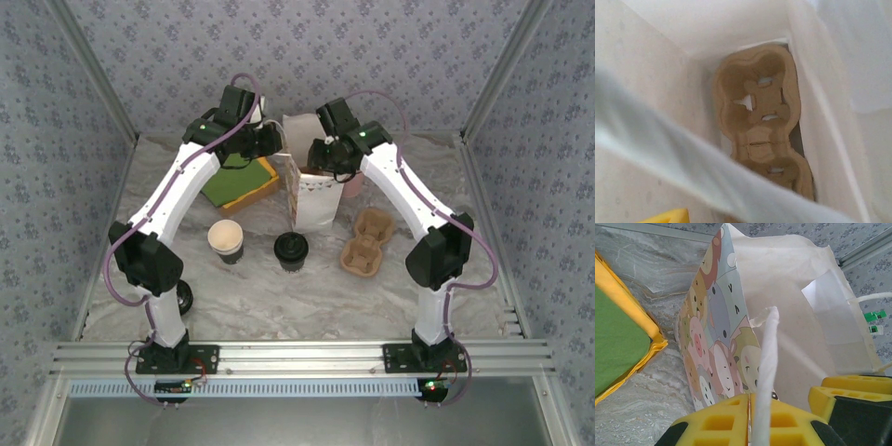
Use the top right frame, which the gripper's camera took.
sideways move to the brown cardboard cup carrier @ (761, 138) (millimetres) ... 38 to the right
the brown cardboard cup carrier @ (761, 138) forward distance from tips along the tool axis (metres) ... 0.174
